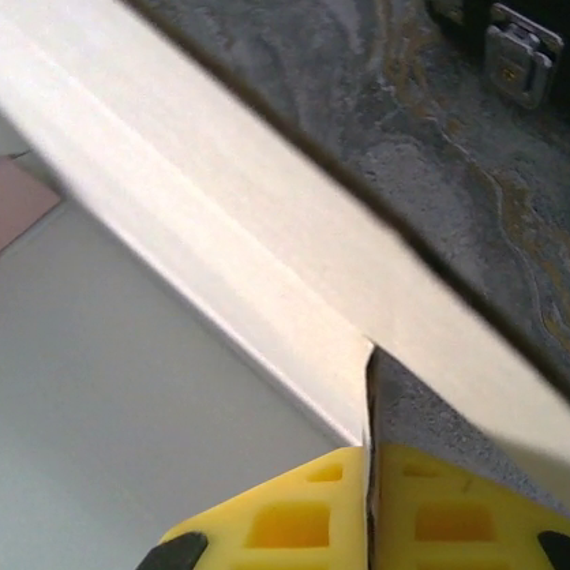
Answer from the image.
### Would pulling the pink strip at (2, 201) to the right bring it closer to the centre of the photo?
Yes

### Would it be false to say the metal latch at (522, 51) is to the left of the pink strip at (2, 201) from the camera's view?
Yes

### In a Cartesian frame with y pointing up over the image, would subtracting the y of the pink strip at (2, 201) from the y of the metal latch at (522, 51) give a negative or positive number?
Positive

